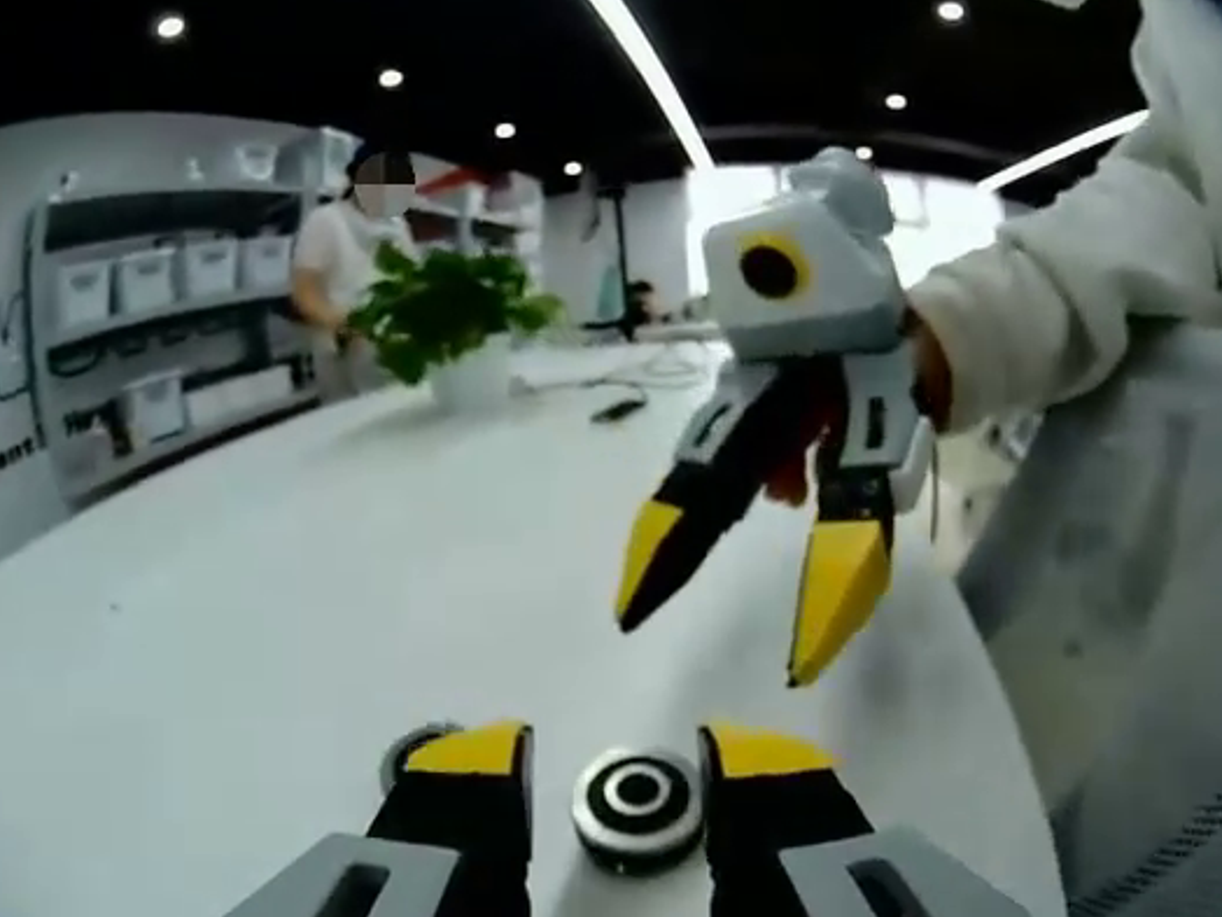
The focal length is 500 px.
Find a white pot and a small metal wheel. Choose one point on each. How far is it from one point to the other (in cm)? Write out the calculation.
White pot: pixel (472, 383), depth ≈ 77.9 cm
Small metal wheel: pixel (637, 803), depth ≈ 12.6 cm
Difference across the image ≈ 35.8 cm
Depth difference = 77.9 - 12.6 = 65.3 cm
Distance = √(difference across the image² + depth difference²) = √(35.8² + 65.3²) = 74.5 cm
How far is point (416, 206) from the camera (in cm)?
266.2
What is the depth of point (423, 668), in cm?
21.6
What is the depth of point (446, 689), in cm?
20.2
